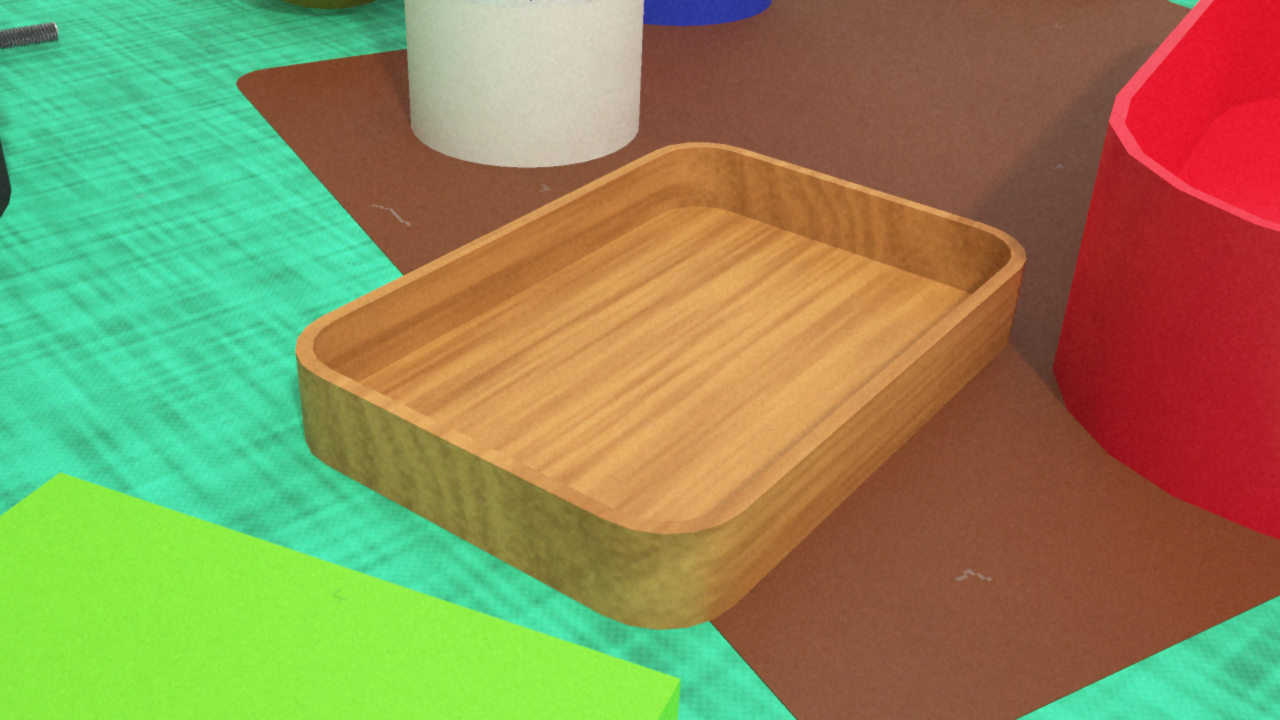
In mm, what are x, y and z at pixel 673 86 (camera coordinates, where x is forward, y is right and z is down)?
(389, 10, -78)

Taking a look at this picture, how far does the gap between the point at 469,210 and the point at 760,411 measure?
104 mm

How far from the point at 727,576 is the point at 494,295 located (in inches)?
3.68

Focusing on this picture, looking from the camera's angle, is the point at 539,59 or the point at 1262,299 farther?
the point at 539,59

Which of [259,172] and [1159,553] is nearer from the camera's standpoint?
[1159,553]

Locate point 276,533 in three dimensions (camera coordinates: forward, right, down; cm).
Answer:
(21.4, -5.7, 2.7)

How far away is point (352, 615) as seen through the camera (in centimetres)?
13.5

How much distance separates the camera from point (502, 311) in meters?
0.269

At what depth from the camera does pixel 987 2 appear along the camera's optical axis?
471mm

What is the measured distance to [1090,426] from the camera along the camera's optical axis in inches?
9.64

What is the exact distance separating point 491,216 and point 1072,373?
0.439 feet

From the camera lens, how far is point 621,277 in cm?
28.3

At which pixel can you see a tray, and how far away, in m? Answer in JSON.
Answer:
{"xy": [660, 372], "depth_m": 0.252}

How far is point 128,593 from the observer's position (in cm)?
13.7

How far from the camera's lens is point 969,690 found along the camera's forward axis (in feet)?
0.623

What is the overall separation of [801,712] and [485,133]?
19.0 cm

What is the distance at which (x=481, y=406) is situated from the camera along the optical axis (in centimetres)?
24.0

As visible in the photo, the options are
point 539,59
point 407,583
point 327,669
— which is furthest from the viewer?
point 539,59
